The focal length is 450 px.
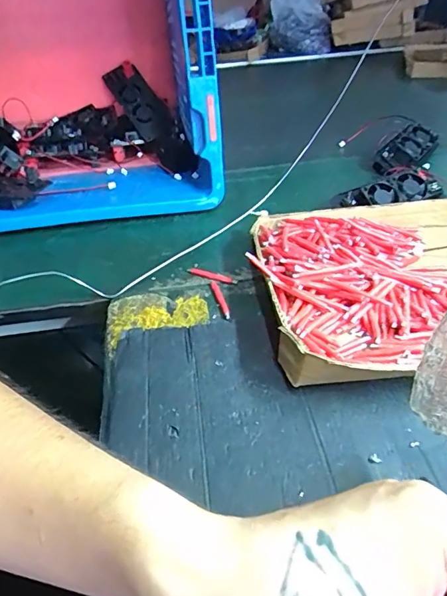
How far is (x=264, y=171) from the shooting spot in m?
0.67

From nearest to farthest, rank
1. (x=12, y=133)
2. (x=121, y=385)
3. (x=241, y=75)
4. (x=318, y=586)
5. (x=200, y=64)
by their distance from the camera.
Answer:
(x=318, y=586) → (x=121, y=385) → (x=200, y=64) → (x=12, y=133) → (x=241, y=75)

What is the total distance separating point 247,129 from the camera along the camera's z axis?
132.0 centimetres

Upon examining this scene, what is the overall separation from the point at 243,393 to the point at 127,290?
0.595ft

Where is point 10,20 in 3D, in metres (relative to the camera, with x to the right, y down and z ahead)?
(-0.334, -0.435, 0.710)

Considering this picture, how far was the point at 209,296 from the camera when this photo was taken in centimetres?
44.7

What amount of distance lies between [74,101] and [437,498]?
30.81 inches

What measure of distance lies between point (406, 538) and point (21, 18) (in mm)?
852

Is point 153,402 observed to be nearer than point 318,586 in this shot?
No

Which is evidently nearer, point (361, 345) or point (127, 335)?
point (361, 345)

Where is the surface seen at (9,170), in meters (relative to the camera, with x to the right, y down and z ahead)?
(-0.303, -0.180, 0.641)

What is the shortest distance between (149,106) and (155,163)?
10.2 cm

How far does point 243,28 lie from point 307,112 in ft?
1.32

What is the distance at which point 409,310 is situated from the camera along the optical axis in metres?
0.37

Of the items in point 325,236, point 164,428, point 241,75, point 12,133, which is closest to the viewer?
point 164,428

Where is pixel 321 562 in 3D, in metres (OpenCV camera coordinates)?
(0.032, 0.088, 0.151)

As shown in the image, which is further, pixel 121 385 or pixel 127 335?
pixel 127 335

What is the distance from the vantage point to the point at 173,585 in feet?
0.53

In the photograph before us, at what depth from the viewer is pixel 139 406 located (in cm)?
34.6

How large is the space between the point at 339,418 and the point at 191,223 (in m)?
0.34

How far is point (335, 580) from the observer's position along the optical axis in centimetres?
14.6

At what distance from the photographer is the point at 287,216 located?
0.49 metres

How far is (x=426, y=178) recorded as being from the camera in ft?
1.81
